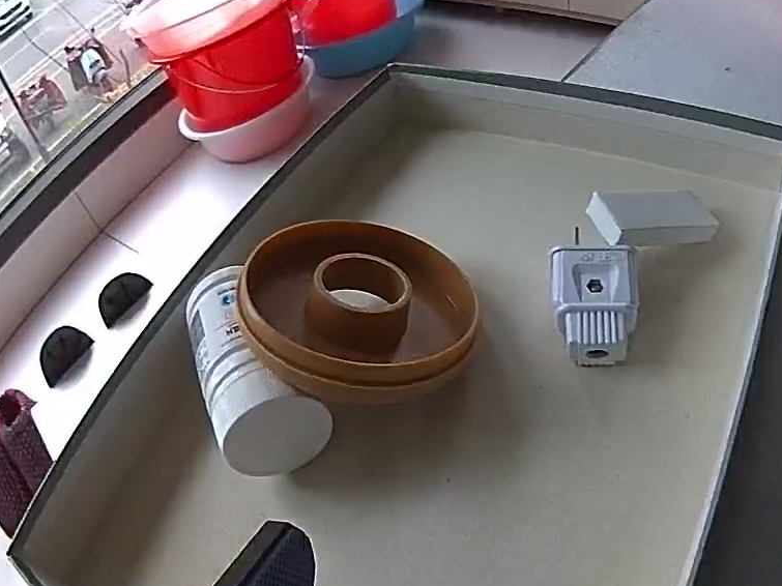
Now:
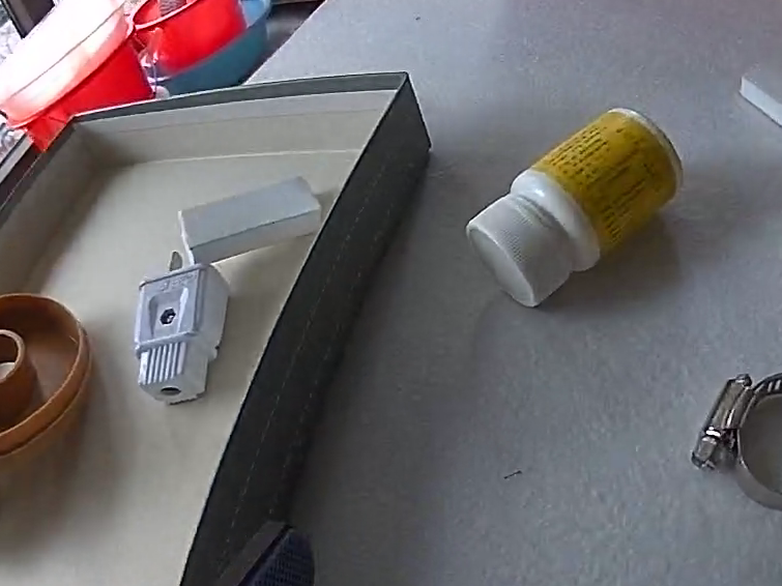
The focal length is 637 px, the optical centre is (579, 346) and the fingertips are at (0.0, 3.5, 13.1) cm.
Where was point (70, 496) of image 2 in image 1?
[450, 439]
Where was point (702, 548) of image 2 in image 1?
out of view
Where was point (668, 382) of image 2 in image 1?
out of view
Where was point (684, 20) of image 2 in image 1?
out of view
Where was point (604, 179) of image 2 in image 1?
out of view
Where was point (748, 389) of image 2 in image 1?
out of view
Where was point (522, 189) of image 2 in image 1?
out of view
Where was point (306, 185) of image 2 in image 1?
[698, 200]
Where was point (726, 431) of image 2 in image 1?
out of view
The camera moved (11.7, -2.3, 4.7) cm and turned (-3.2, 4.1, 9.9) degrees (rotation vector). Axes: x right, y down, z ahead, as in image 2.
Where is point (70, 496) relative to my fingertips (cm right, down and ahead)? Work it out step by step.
Match in image 1: (450, 439)
Lens distortion: too large to triangulate
Depth: about 15.9 cm
Right of the camera: about -17.1 cm
Down from the camera: about 5.0 cm
Offset = (right, down, depth) - fingertips = (-17.1, 5.0, 15.9) - (0.0, 3.5, 13.1) = (-17.1, 1.5, 2.8) cm
Between the fingers? no
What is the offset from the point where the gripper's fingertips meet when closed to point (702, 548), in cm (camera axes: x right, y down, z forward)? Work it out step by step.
Match in image 1: out of view, so can't triangulate
Depth: about 15.2 cm
Right of the camera: about 3.1 cm
Down from the camera: about 5.1 cm
Offset = (right, down, depth) - fingertips = (3.1, 5.1, 15.2) - (0.0, 3.5, 13.1) = (3.1, 1.6, 2.1) cm
Between the fingers? no
